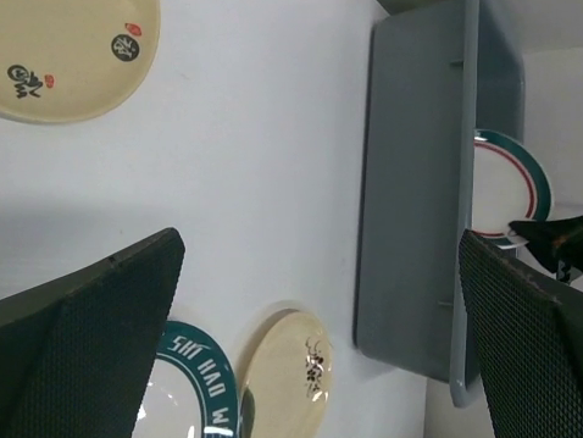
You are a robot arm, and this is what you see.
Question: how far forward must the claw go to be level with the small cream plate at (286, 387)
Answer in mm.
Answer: In the pointing direction, the distance still to close between the jaws and the small cream plate at (286, 387) is 62 millimeters.

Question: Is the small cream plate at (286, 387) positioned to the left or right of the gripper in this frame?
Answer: The lateral correction needed for the small cream plate at (286, 387) is to the left.

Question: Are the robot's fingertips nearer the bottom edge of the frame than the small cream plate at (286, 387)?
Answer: No.

